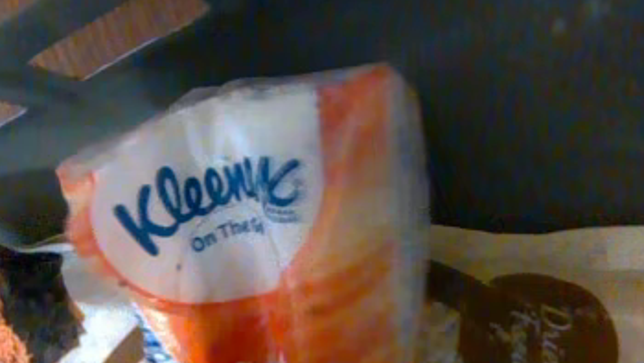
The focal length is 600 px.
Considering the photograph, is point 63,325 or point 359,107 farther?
point 63,325

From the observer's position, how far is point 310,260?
72 millimetres

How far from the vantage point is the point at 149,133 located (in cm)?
7.7

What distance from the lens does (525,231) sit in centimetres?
9.6

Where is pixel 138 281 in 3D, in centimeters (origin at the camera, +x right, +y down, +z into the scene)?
(-2.4, 1.3, 7.8)

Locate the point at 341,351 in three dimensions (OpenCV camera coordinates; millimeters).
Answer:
(2, 21, 73)

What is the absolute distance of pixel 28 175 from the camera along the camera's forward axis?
0.364 feet

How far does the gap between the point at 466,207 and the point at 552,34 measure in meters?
0.03

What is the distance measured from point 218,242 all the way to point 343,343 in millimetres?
20

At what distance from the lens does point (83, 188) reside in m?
0.08

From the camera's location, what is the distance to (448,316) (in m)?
0.10

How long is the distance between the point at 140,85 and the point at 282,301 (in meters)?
0.05

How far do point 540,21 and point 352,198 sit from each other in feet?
0.15

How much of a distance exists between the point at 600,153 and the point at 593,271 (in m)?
0.02

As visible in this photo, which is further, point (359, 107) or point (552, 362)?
point (552, 362)

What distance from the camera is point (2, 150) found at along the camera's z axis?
10.6 cm

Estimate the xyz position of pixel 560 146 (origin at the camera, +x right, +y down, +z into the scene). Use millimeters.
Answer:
(38, -5, 95)

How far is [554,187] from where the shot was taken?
0.311 feet

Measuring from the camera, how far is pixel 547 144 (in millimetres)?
95
